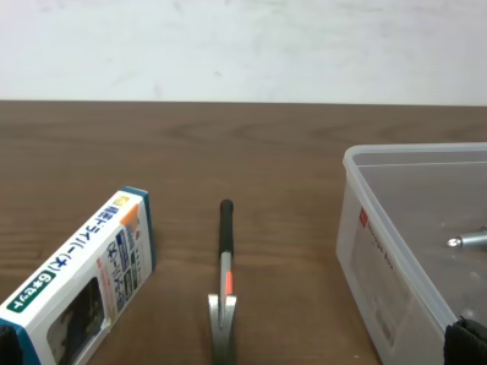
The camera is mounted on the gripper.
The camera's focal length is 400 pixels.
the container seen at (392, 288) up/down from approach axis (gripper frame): Down: 7.9 cm
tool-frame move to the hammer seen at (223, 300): Left: 1.4 cm, down: 8.5 cm, forward: 11.6 cm
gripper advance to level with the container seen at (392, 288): 11.9 cm
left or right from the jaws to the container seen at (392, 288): Right
